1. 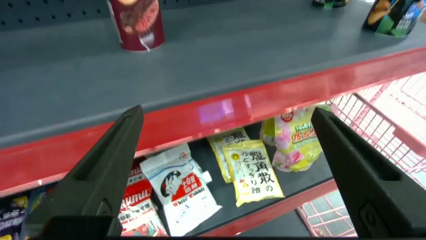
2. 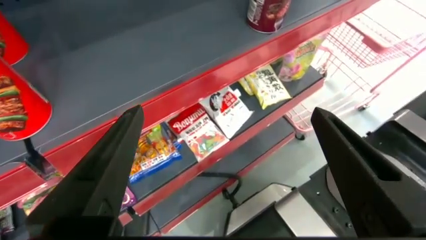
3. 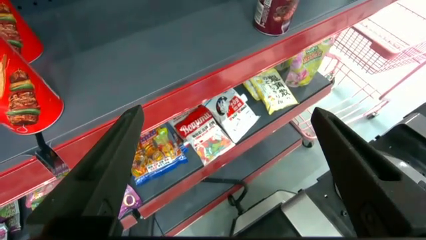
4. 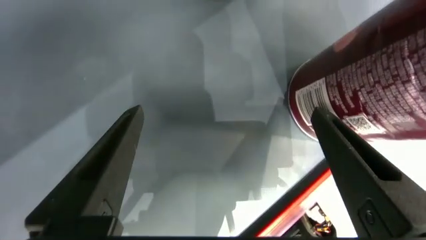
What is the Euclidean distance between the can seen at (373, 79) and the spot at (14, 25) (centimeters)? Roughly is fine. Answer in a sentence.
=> The direct distance between the can seen at (373, 79) and the spot at (14, 25) works out to 24 cm.
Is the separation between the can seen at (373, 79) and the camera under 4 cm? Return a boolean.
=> false
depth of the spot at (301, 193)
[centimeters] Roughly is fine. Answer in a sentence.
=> The spot at (301, 193) has a depth from the camera of 16 cm.
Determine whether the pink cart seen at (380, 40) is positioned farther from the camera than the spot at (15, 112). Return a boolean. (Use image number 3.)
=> true
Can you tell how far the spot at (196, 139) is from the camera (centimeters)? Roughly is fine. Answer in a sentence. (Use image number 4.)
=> The picture puts the spot at (196, 139) at a depth of 16 cm.
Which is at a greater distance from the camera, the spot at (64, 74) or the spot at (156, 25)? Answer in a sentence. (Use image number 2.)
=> Between the spot at (64, 74) and the spot at (156, 25), the greater distance from the camera belongs to the spot at (156, 25).
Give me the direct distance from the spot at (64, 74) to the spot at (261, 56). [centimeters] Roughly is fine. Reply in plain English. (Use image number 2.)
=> Straight-line distance, the spot at (64, 74) to the spot at (261, 56): 31 cm.
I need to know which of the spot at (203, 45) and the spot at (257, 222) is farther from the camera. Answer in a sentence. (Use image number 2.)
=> Ranking the spot at (203, 45) and the spot at (257, 222) by depth, the farther comes out as the spot at (203, 45).
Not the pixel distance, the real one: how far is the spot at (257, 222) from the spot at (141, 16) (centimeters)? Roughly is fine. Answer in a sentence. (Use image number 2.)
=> The distance separating the spot at (257, 222) and the spot at (141, 16) is roughly 39 cm.
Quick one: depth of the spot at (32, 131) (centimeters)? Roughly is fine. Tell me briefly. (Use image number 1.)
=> The depth of the spot at (32, 131) is 20 cm.
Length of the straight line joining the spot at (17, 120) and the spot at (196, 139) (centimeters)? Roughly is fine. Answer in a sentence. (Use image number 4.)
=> The distance separating the spot at (17, 120) and the spot at (196, 139) is roughly 13 cm.
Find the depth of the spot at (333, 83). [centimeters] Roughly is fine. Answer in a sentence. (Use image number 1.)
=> From where the picture was taken, the spot at (333, 83) is about 28 cm away.
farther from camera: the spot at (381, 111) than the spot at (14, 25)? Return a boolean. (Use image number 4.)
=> false
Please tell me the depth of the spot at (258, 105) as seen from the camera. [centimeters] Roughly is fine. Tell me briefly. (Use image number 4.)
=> The depth of the spot at (258, 105) is 17 cm.
